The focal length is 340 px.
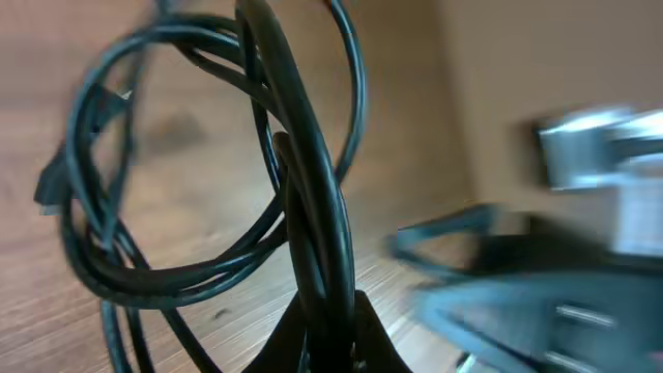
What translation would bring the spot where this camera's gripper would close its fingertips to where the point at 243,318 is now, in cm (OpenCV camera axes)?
(-9.3, 10.6, 26.0)

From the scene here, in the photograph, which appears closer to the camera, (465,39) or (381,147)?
(381,147)

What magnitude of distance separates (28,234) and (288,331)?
0.278 metres

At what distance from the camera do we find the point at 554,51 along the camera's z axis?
2.088 ft

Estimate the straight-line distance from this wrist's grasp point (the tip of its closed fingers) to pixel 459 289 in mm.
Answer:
73

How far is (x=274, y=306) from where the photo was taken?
382 mm

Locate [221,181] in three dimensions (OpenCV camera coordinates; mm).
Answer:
(-116, -6, 350)

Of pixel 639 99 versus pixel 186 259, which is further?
pixel 639 99

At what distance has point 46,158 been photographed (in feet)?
0.834

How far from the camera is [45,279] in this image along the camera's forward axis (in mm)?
248

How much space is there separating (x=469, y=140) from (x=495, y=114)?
0.251 ft

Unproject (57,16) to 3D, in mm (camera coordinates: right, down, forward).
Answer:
(-220, -137, 266)

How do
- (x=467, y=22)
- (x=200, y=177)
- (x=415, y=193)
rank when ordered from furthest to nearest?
1. (x=467, y=22)
2. (x=415, y=193)
3. (x=200, y=177)

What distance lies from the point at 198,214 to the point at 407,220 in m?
0.357

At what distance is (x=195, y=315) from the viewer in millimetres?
321

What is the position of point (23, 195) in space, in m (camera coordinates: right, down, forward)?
(-0.227, 0.006, 0.244)

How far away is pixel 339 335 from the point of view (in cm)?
7.6

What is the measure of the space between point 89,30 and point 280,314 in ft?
1.087

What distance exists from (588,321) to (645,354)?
0.84 inches

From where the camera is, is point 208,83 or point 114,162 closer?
point 114,162

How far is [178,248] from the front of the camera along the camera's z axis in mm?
316

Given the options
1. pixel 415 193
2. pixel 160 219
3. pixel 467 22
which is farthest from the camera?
pixel 467 22

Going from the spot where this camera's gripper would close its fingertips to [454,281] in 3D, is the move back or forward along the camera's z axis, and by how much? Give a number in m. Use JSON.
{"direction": "forward", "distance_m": 0.049}

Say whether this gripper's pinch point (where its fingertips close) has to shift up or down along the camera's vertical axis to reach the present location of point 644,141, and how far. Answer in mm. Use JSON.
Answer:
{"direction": "up", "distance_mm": 55}

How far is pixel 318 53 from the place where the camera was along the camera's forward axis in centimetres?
46.1

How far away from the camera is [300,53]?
17.27 inches

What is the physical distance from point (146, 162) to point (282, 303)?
21.1 cm
